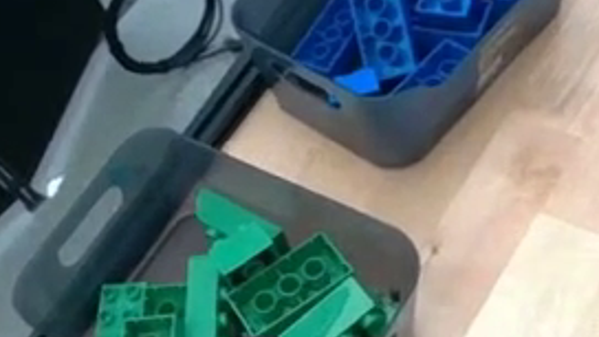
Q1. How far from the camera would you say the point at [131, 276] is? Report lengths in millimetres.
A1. Looks like 458mm.

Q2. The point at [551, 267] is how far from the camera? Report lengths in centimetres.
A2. I'd say 41.2cm.

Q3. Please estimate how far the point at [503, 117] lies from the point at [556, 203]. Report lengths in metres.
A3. ~0.069m

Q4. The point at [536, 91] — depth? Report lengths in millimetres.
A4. Somewhere near 482mm.

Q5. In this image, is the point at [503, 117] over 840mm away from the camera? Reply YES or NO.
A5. NO.

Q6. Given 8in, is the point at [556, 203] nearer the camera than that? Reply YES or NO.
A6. NO.

